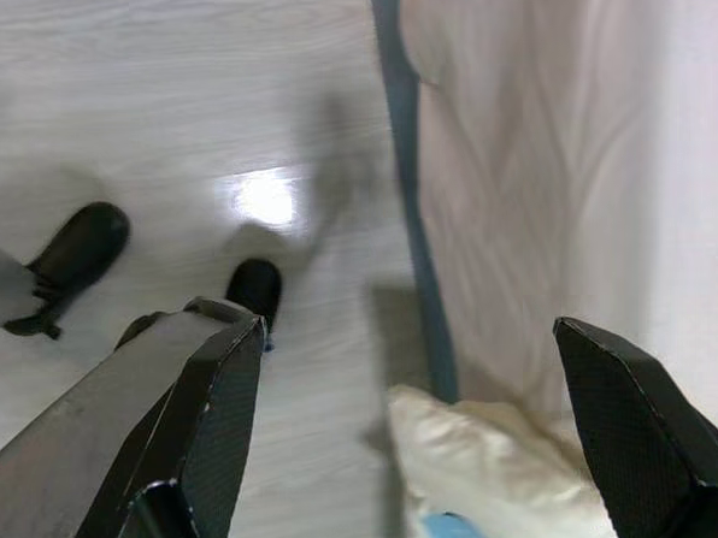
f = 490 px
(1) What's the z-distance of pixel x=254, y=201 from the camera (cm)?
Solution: around 63cm
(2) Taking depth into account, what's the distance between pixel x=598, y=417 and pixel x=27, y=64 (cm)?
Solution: around 70cm
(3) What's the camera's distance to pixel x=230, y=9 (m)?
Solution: around 0.58m
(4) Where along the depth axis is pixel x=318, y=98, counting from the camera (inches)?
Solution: around 24in
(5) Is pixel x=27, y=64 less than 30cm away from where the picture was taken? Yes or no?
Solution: no
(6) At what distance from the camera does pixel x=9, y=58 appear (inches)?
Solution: around 22in
